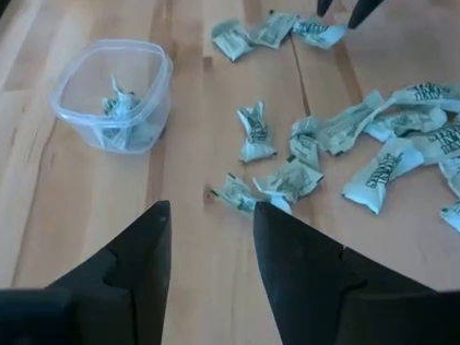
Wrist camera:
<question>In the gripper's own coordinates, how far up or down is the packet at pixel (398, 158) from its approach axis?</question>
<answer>down 0.028 metres</answer>
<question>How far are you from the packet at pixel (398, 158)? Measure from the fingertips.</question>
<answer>0.189 metres</answer>
